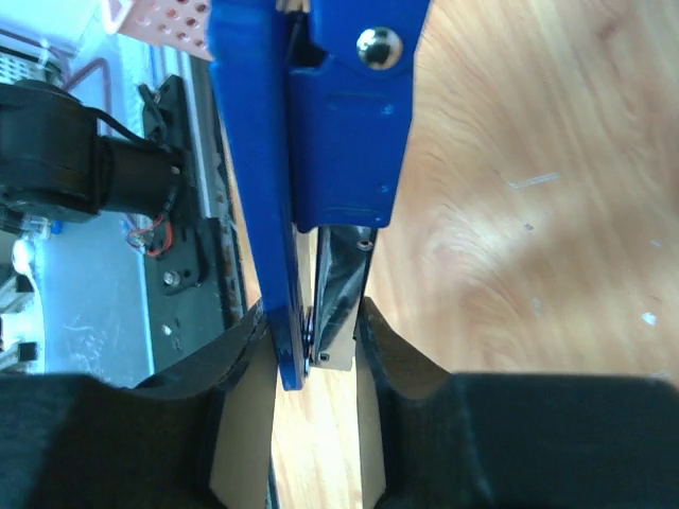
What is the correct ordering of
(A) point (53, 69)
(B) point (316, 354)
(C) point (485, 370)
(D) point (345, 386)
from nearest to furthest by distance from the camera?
(B) point (316, 354), (C) point (485, 370), (D) point (345, 386), (A) point (53, 69)

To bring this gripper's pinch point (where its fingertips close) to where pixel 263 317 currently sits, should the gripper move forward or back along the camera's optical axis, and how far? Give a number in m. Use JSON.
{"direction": "back", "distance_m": 0.032}

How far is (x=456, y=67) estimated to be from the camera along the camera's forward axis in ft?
0.688

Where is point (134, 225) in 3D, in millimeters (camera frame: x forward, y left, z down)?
(431, 212, -28)

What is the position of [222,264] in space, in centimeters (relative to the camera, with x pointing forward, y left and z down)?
(34.2, 9.4, 1.1)

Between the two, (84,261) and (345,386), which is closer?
(345,386)

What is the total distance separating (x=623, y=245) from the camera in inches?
6.34

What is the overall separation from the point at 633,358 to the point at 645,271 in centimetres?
3.4

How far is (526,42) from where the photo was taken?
0.615 ft

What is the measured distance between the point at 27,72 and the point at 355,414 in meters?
0.650

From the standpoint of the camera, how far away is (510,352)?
0.615 feet

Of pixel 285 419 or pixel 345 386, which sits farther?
pixel 285 419

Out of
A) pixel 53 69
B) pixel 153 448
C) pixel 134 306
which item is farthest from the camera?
pixel 53 69

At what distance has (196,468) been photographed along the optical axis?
61mm

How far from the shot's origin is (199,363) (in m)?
0.085

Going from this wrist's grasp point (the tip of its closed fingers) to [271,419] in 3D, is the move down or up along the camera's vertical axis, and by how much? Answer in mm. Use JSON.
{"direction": "down", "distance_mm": 29}

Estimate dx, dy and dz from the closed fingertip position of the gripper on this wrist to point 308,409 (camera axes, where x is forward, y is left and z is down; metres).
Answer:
(0.118, 0.012, 0.083)

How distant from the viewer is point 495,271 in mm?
193

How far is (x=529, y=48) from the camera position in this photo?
18.6 cm

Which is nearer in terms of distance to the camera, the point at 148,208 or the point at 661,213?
the point at 661,213

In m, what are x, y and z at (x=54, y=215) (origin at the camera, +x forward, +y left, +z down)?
(0.303, 0.209, -0.027)

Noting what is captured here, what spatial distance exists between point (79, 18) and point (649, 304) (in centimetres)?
69.5

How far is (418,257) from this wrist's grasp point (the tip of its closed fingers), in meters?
0.088

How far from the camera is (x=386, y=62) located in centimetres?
6.0

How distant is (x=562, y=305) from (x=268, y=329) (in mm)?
130

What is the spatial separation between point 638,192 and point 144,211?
0.349 meters
